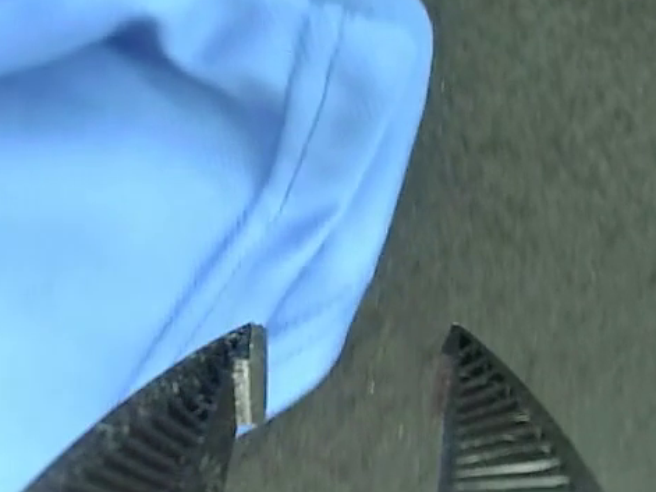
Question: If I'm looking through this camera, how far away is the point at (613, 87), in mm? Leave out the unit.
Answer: 166

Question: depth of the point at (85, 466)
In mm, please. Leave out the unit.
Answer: 89

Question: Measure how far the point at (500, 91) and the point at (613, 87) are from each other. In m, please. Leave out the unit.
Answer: 0.029

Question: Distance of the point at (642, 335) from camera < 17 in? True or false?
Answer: true

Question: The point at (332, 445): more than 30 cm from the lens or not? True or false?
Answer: false

